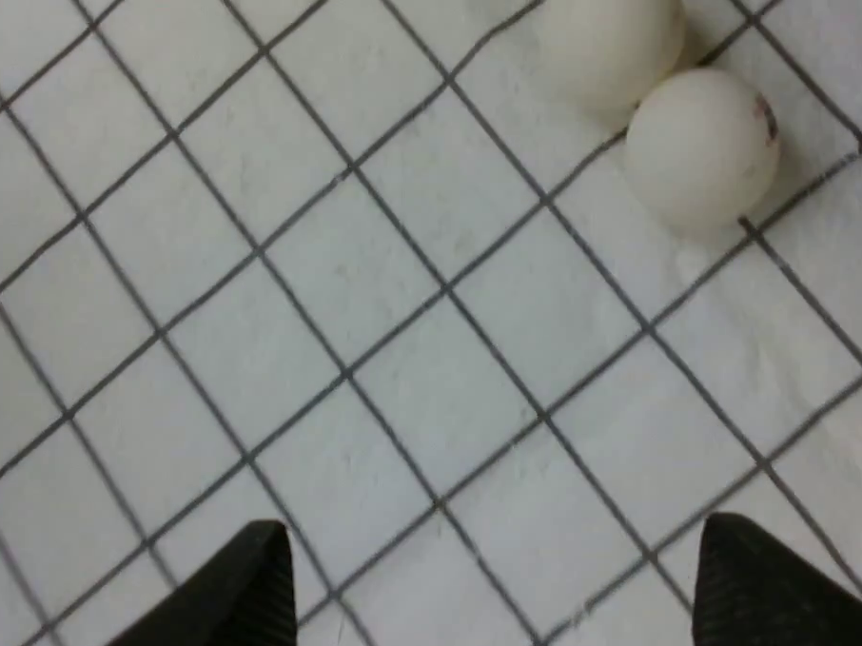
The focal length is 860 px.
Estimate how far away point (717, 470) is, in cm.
26.0
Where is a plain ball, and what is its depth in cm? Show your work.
Pixel: (704, 144)
Endpoints: (654, 91), (751, 207)
Size in the image = √((751 - 654)² + (207 - 91)²) = 151 px
Real size ≈ 4.3 cm
Depth = focal length · real size / size in the image = 860 · 4.3 / 151 = 24.5 cm
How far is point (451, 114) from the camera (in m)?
0.284
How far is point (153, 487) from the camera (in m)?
0.292
